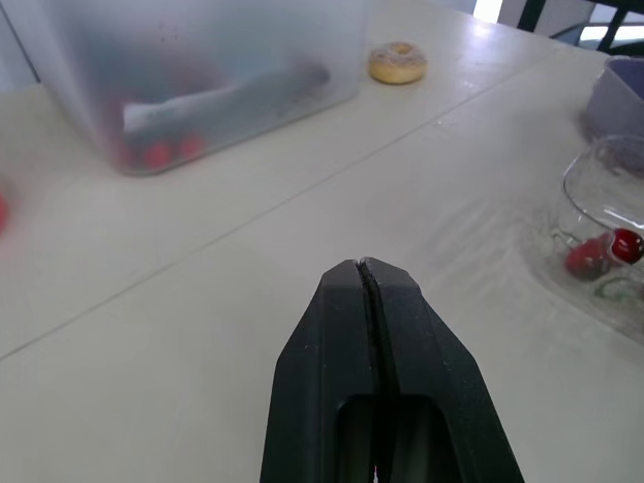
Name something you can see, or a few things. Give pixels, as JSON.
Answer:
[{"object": "bowl", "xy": [611, 180]}]

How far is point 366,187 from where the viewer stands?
0.397 meters

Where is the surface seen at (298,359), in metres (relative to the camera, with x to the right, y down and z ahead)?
(-0.004, 0.019, 0.065)

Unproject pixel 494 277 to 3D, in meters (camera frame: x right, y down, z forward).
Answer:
(0.137, 0.029, 0.322)

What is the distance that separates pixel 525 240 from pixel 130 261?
1.082 feet

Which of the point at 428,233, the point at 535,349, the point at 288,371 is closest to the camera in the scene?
the point at 288,371

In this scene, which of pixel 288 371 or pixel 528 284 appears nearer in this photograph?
pixel 288 371

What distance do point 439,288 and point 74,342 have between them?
25.8 cm

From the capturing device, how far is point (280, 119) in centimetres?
46.1

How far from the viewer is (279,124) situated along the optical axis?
464 mm

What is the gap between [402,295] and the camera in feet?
0.241

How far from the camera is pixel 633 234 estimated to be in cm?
31.9

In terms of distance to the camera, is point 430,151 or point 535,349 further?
point 430,151

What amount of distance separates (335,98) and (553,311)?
0.346 meters

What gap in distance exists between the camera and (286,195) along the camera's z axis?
0.382m

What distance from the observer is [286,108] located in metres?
0.458

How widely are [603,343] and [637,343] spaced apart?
1.00 inches

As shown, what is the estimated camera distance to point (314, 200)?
1.242 ft
